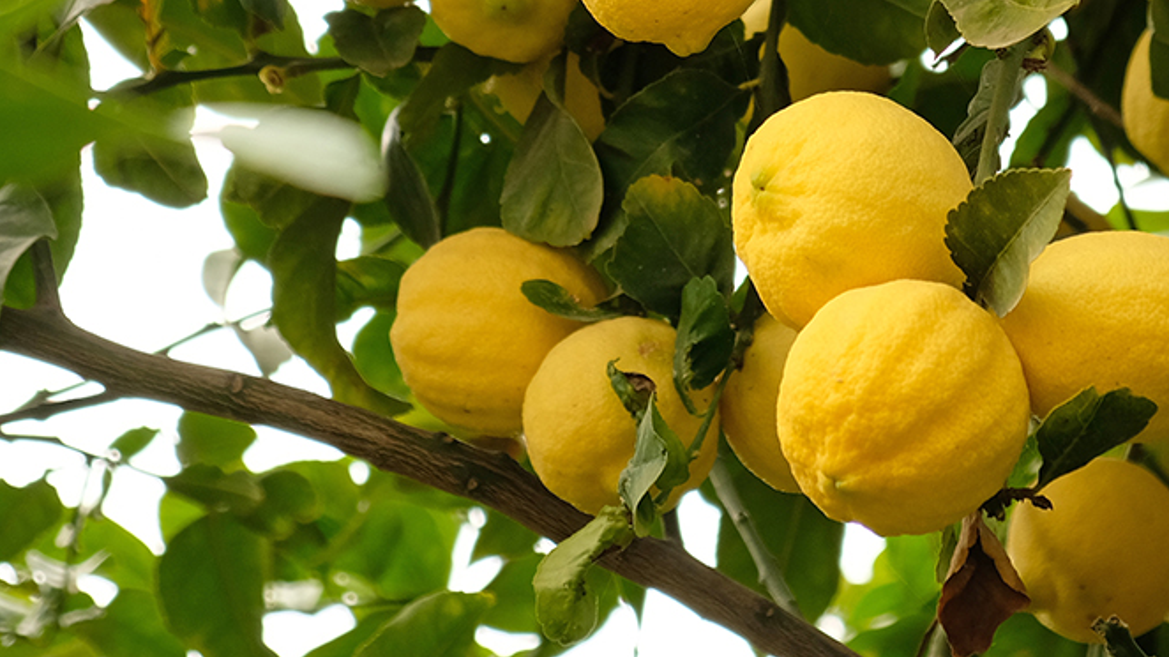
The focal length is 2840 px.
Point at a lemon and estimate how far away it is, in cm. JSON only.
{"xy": [901, 407], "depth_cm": 72.5}
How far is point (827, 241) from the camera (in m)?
0.764
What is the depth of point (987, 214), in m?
0.742
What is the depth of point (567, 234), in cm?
95.3
